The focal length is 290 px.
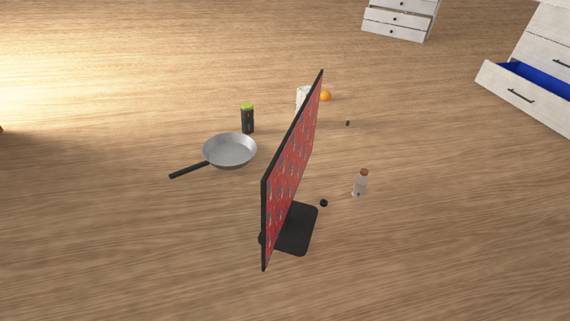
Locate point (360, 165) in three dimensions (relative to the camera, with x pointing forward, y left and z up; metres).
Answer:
(1.287, -0.336, -0.021)

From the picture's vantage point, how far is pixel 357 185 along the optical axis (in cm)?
109.6

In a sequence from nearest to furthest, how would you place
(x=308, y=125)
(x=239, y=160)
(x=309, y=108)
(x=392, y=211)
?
(x=309, y=108)
(x=308, y=125)
(x=392, y=211)
(x=239, y=160)

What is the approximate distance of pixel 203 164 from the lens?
3.860 ft

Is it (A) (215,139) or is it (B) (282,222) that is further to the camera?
(A) (215,139)

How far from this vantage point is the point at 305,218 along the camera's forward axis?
1.037 m

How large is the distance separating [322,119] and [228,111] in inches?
20.20

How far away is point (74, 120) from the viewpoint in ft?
4.717

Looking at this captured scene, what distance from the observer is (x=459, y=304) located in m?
0.841

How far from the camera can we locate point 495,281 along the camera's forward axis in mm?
900

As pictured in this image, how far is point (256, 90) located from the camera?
5.796ft

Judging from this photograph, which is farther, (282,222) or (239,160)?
(239,160)

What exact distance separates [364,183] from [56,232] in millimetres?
1073

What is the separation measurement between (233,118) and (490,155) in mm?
1284

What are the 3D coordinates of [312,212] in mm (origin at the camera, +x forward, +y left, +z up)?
(1059, -102, -190)

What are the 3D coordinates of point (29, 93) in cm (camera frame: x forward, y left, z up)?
(161.5, 143.0, 37.6)

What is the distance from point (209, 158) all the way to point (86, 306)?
66.1 cm

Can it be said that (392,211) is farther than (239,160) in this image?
No

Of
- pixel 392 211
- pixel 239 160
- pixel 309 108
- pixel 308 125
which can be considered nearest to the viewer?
pixel 309 108

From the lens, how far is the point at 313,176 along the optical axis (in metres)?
1.216

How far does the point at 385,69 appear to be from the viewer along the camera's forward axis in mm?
2115

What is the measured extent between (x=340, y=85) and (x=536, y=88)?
3.578 feet

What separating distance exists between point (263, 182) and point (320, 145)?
89.0cm
